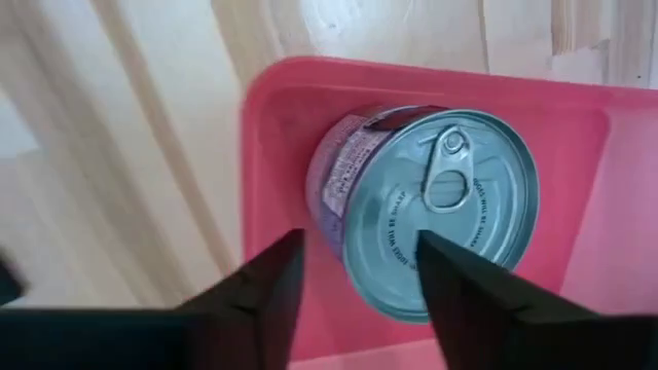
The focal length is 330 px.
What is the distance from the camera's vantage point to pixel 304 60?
15.9cm

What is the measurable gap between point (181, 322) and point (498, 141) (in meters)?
0.123

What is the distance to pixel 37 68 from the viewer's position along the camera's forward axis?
0.132 metres

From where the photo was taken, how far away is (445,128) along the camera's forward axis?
0.379 ft

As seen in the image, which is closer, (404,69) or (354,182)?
(354,182)

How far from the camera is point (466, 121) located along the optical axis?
0.387 ft

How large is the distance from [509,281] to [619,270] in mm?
295

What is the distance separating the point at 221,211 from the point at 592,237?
27.3 cm

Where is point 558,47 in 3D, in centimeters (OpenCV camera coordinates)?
(13.5, -8.2, 19.5)

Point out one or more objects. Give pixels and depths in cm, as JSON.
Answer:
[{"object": "silver food can", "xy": [432, 207], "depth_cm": 12.0}]

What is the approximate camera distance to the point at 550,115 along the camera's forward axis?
208 mm

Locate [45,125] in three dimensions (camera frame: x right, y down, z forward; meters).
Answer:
(-0.119, -0.026, 0.138)

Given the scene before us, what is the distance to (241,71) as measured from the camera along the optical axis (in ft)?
0.501

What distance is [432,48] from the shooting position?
17.4 centimetres

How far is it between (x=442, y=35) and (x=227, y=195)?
5.45 inches

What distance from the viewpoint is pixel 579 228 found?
248 millimetres

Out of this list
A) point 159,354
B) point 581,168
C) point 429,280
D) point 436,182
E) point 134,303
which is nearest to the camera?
point 159,354

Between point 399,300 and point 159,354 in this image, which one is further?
point 399,300
